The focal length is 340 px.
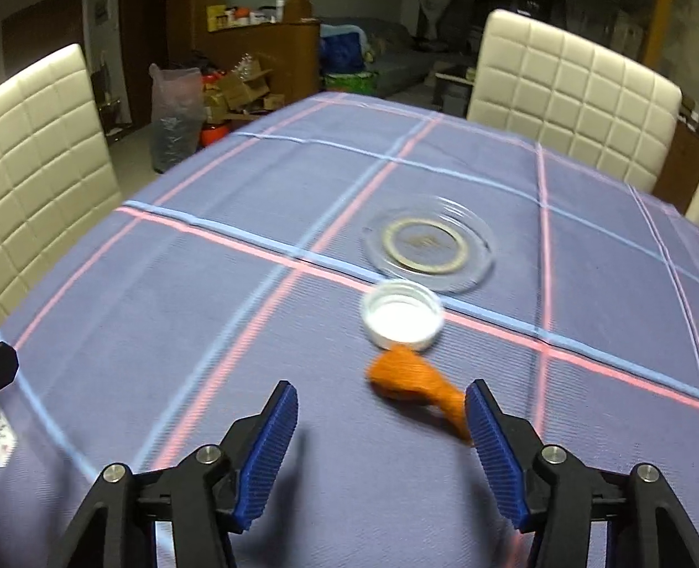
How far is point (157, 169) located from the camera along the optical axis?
1997 mm

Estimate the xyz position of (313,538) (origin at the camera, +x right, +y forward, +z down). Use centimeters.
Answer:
(-1.6, 10.1, 9.4)

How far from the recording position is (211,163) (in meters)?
0.308

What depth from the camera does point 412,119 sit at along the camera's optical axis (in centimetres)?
41.2

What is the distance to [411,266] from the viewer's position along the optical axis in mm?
204

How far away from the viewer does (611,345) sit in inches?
6.46

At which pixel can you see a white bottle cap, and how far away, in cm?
[403,321], 16.6 cm

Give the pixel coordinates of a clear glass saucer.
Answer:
(429, 243)

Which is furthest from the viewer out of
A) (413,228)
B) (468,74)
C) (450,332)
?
(468,74)

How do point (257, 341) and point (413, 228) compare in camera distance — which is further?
point (413, 228)

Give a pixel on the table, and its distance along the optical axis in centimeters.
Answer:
(161, 395), 14.0 centimeters

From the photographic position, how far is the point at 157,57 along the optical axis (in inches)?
88.84

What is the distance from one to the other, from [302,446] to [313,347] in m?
0.050

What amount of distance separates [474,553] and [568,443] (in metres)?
0.070

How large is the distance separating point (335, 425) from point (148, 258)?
172 mm

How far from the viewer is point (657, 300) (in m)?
0.194

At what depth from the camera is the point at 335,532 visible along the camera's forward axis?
0.103m

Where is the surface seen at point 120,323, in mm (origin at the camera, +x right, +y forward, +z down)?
(-137, 169, 21)

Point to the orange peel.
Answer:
[416,384]

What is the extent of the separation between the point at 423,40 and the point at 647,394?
6.068m

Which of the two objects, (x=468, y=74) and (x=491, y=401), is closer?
(x=491, y=401)
